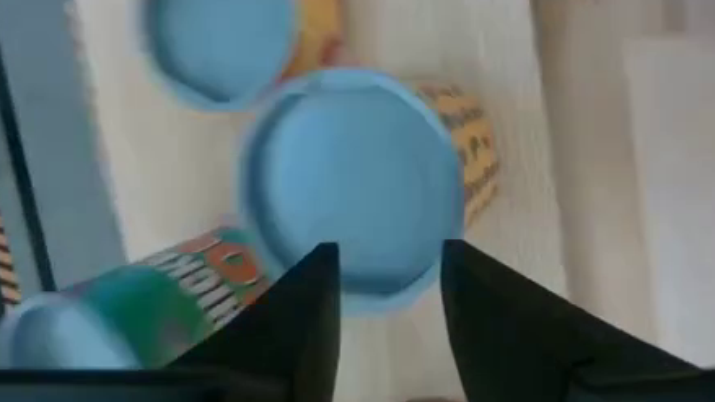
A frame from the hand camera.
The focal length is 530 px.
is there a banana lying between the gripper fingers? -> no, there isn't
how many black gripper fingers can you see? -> two
The blue-topped can located at (350, 184), left or right of the fingertips, and how much (mm)? Roughly is fine. Digits only. Count left as positive. -> 7
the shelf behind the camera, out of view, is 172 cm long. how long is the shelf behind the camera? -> the shelf behind the camera is 172 cm long.
How far forward of the tool tip is the blue-topped can located at (350, 184), along the tool axis (mm)? Roughly is fine. Digits only. -> 38
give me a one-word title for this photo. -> containers
